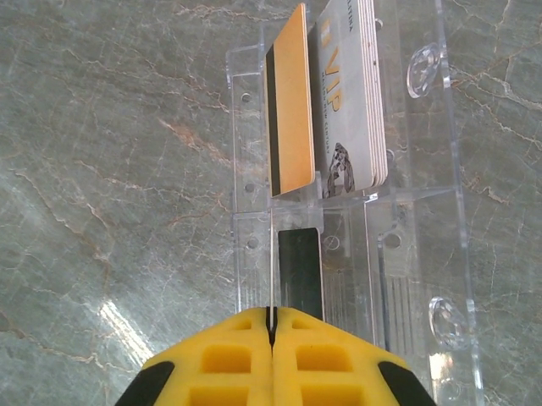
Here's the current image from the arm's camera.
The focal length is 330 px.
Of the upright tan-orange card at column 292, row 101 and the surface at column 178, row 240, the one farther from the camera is the surface at column 178, row 240.
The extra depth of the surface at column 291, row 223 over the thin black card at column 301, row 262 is five centimetres.
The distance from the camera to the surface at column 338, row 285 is twenty-one centimetres.
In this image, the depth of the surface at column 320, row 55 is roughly fifteen centimetres.
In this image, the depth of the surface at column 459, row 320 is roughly twenty centimetres.
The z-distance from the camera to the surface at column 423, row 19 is twenty-two centimetres.
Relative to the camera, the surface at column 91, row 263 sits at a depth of twenty-three centimetres.
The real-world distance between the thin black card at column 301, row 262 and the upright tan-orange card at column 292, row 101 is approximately eight centimetres.
